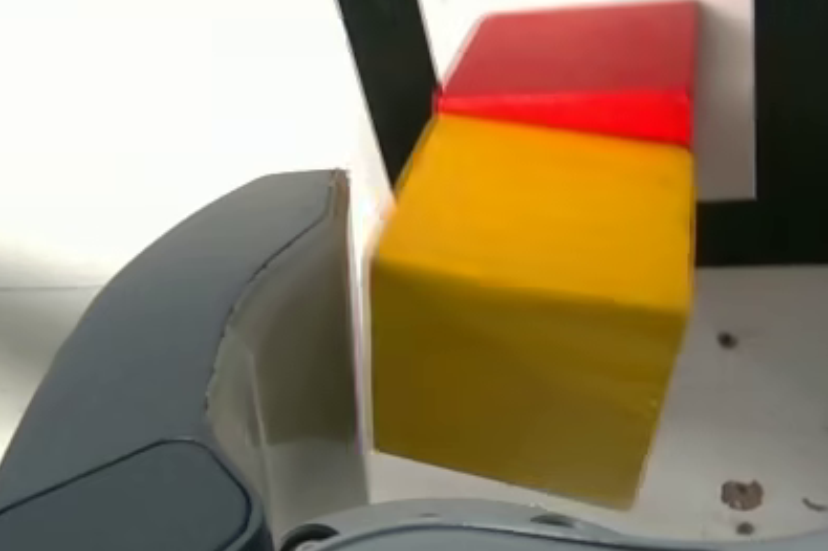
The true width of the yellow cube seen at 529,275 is 40 millimeters.
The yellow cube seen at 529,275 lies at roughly 106 millimeters from the camera.
